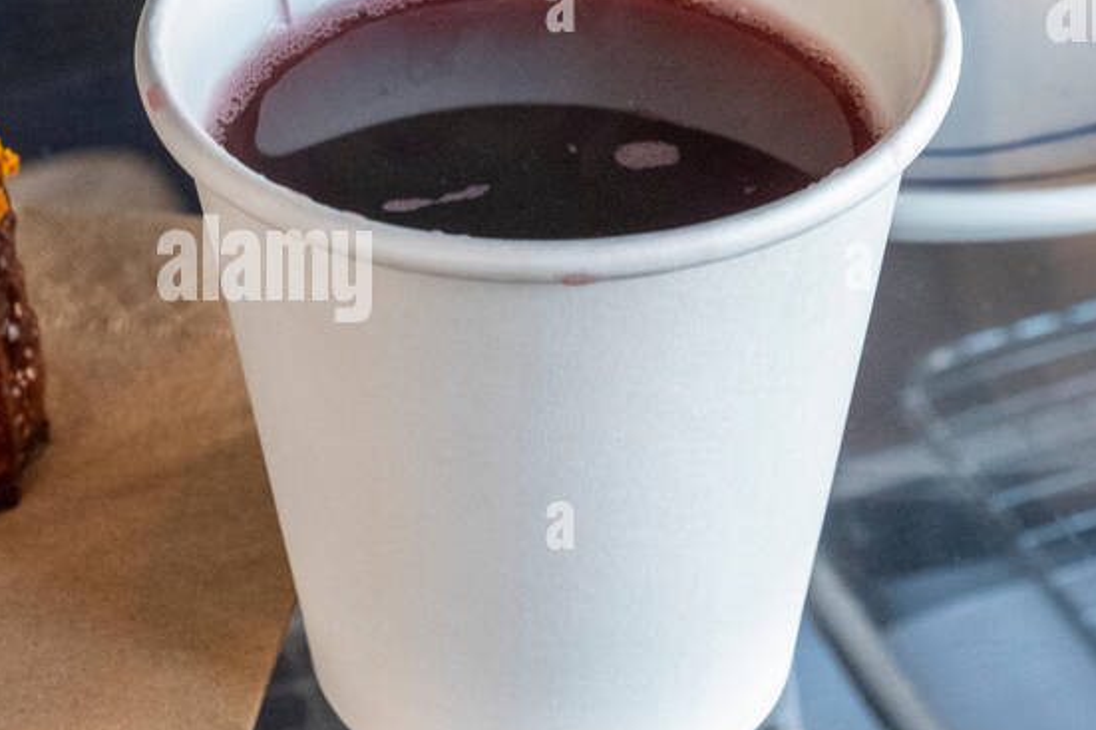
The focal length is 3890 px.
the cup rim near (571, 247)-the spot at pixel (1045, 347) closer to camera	cup rim near (571, 247)
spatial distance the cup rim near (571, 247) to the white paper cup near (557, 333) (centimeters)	1.1
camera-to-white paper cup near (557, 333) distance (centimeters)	36.6
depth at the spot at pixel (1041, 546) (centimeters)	44.0
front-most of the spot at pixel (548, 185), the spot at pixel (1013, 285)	spot at pixel (548, 185)
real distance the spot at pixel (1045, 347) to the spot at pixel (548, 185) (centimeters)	10.3
